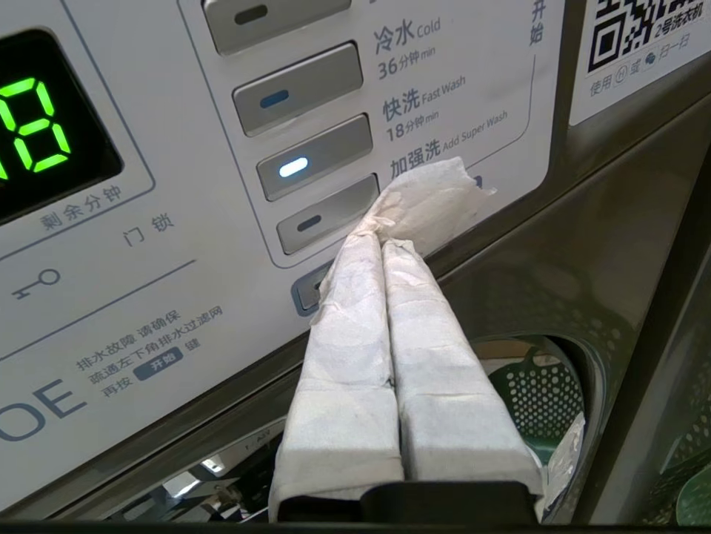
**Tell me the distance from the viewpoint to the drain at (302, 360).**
no drain visible

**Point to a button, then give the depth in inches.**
(327, 215), 4.5 inches

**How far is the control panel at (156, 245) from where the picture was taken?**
3.6 inches

